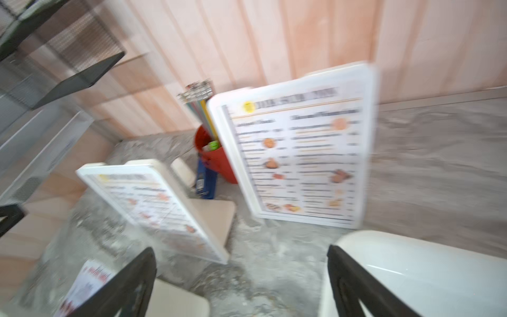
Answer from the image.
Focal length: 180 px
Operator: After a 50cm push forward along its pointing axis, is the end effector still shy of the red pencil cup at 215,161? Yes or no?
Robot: no
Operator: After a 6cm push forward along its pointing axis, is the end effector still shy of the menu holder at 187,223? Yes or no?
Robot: yes
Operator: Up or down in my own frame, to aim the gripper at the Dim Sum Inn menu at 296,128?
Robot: up
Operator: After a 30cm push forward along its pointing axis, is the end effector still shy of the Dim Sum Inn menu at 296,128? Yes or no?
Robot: no
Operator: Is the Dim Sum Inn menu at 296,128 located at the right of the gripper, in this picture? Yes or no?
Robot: yes
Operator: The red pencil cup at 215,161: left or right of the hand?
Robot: left
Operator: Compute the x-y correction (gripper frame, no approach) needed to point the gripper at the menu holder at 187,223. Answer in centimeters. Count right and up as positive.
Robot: -8.3, -10.9
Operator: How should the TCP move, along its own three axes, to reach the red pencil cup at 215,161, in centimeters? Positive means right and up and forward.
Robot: -5.5, -6.9, 23.3
